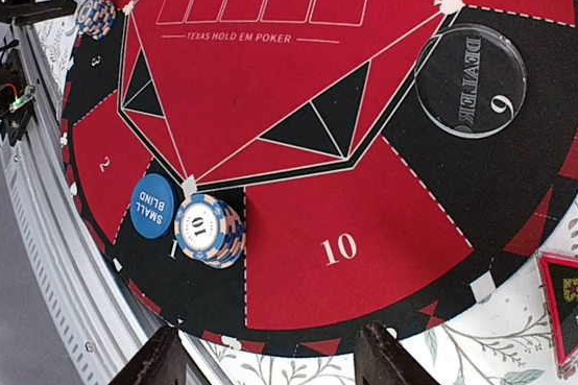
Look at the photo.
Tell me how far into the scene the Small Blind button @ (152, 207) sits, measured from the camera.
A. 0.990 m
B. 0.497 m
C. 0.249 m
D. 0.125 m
C.

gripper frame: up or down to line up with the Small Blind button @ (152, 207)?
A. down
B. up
A.

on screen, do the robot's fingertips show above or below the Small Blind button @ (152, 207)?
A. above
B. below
B.

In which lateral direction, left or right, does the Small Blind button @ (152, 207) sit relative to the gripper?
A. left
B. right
A.

